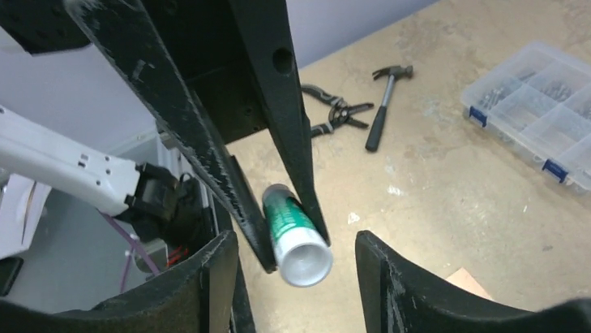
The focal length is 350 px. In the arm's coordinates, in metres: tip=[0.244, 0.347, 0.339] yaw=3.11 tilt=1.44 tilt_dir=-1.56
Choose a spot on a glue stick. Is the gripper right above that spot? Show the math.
Glue stick: pixel (302, 252)
Going straight down, the gripper lands at: (296, 262)
Error right in the picture: about 0.009 m
Error up in the picture: about -0.006 m (measured parallel to the ground, though from here the point appears above the landing spot)
Picture right, in the arm's axes = (cos(yaw), sin(yaw)) = (cos(3.11), sin(3.11)) = (-1.000, 0.032)
Picture up, in the arm's axes = (-sin(yaw), cos(yaw)) = (-0.032, -1.000)
Move = error right * picture right + error up * picture up = 0.009 * (-1.000, 0.032) + (-0.006) * (-0.032, -1.000) = (-0.009, 0.006) m
New position = tip + move = (0.244, 0.347) + (-0.009, 0.006) = (0.235, 0.353) m
Distance to move = sqrt((-0.009)^2 + 0.006^2) = 0.011 m
Lined up (within 0.02 m)? 0.011 < 0.02, so yes
